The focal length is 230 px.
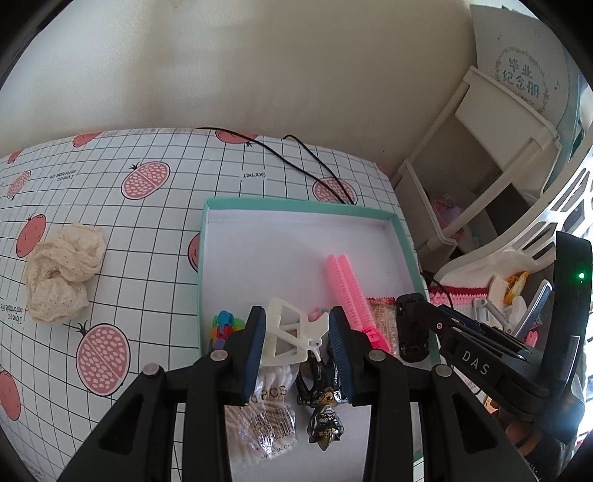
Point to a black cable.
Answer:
(298,168)

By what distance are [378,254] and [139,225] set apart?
27.6 centimetres

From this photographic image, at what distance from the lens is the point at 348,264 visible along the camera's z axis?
0.701 feet

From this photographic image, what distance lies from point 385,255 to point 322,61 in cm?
31.7

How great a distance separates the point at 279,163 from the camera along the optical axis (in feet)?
0.993

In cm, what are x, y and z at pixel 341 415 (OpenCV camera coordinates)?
(4.1, 14.5, 16.7)

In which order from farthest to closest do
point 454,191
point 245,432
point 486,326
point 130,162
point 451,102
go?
1. point 454,191
2. point 451,102
3. point 130,162
4. point 486,326
5. point 245,432

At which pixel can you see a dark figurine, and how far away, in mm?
[324,415], 139 mm

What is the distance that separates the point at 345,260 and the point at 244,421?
0.536ft

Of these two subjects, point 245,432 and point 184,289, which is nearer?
point 245,432

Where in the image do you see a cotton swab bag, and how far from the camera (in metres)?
[265,423], 0.122 metres

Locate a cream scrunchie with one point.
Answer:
(61, 270)

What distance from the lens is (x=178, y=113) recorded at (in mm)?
318

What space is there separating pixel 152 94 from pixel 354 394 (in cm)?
47.6

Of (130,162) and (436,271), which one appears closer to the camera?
(130,162)

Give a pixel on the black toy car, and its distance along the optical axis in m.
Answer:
(411, 328), 0.203 m

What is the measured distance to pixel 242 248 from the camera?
219 mm

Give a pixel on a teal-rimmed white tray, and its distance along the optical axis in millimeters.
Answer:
(202, 267), 183 millimeters

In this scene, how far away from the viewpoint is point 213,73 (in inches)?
10.50

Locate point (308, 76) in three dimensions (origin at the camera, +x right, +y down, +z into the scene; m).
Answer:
(0.022, -0.294, 0.291)

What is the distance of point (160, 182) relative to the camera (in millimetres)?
232

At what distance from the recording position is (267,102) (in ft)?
1.083

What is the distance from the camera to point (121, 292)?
16.4cm
